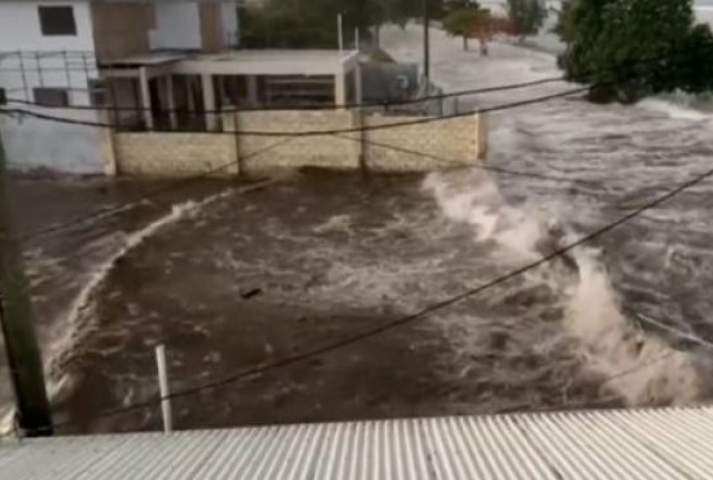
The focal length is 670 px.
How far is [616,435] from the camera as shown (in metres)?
5.24

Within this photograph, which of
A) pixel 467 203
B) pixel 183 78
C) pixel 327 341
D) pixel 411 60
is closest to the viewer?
pixel 327 341

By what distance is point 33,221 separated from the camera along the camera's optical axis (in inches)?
762

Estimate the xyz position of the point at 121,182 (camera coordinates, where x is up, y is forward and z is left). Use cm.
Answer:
(190, 2220, 757)

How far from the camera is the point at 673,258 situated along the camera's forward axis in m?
14.7

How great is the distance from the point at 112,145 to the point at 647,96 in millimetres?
29219

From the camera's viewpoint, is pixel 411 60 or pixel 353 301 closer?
pixel 353 301

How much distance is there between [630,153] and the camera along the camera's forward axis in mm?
25493

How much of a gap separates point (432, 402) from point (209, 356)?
13.3ft

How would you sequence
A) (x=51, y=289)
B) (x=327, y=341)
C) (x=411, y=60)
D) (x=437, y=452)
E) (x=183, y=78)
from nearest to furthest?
(x=437, y=452), (x=327, y=341), (x=51, y=289), (x=183, y=78), (x=411, y=60)

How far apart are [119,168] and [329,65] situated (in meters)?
7.77

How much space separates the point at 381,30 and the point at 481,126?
53.4 m

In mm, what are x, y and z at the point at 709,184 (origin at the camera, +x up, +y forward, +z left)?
(1766, 20599, -11382)

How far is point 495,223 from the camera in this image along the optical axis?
1726cm

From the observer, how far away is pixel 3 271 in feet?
22.1

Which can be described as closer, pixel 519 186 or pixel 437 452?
pixel 437 452

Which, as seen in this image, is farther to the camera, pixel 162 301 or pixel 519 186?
pixel 519 186

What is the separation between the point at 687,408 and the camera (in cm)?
612

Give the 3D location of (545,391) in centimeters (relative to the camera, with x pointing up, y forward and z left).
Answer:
(-229, 1010, -288)

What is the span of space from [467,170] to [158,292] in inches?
437

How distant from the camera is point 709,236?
1608cm

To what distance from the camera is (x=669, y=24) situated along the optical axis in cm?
3086

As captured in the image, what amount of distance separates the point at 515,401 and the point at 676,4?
28481 millimetres
